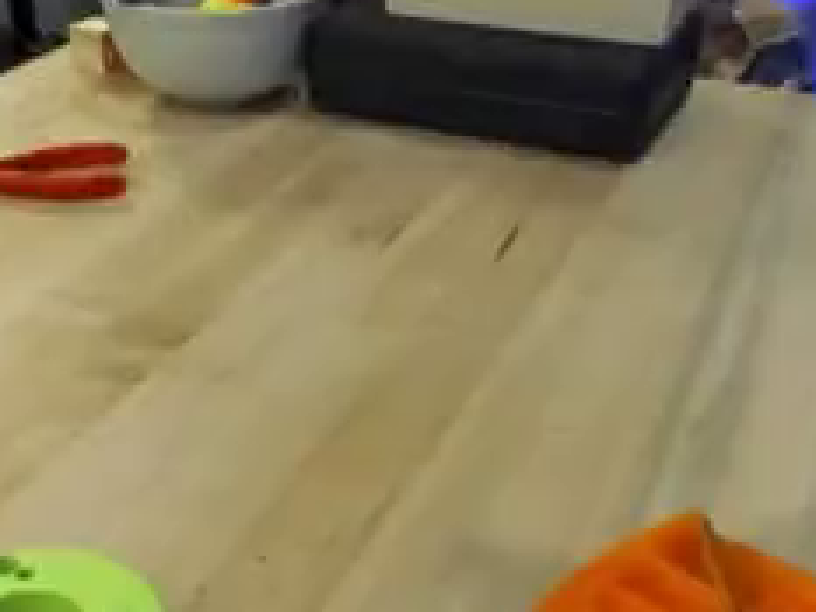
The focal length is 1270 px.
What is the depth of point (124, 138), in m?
0.810
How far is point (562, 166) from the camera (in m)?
0.782
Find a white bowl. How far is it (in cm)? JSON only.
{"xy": [215, 61], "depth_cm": 82.1}
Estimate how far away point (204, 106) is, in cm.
86.3
